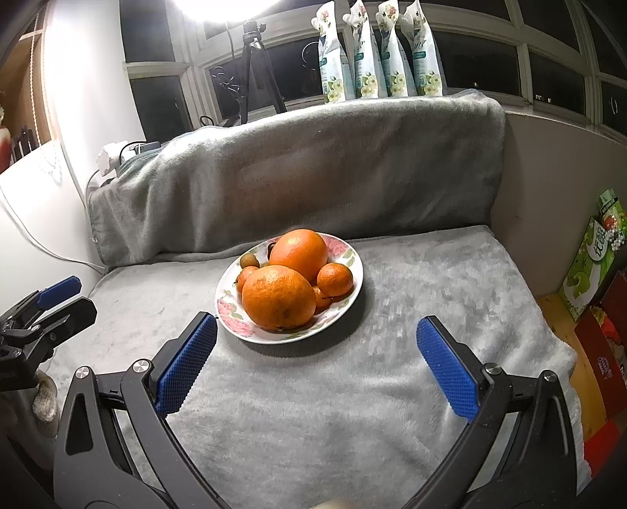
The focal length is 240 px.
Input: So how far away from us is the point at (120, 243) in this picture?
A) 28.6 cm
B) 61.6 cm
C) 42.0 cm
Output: C) 42.0 cm
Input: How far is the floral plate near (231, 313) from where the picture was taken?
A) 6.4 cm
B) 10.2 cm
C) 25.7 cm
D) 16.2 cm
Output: C) 25.7 cm
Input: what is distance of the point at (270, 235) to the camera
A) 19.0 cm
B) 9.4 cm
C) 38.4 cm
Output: C) 38.4 cm
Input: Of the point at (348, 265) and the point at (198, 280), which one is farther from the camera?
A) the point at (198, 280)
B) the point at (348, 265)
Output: A) the point at (198, 280)
